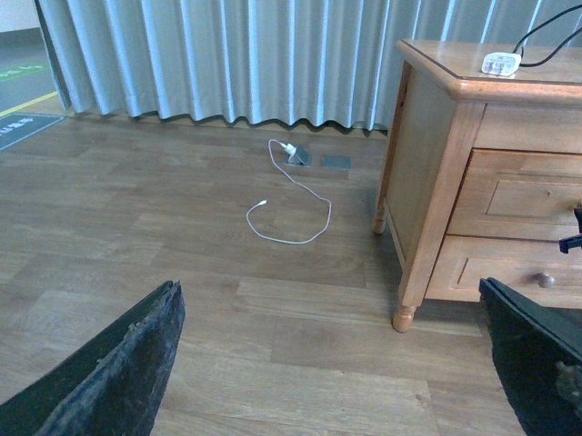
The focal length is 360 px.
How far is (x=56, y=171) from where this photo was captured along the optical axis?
1355mm

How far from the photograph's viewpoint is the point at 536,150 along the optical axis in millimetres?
506

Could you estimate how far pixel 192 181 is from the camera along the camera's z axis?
1.319 meters

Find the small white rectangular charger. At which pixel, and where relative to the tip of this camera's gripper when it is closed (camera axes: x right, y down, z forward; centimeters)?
(501, 63), offset (26.3, -22.8, 36.1)

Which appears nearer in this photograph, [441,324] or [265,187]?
[441,324]

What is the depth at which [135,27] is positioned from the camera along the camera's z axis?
1.566 m

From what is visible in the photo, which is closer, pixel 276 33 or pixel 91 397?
pixel 91 397

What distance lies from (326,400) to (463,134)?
1.598ft

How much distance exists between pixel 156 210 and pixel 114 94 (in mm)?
958

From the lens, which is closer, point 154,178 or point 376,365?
point 376,365

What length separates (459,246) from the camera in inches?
23.77

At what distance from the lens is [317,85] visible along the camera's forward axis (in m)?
1.653

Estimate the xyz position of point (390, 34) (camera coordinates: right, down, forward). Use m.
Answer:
(0.420, -0.795, 1.513)

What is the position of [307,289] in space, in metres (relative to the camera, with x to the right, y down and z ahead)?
(0.041, 0.159, 0.869)

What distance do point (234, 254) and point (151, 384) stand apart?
0.898m

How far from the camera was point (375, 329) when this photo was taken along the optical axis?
769 mm

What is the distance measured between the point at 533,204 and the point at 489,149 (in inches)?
4.89

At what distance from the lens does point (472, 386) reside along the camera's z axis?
657 mm
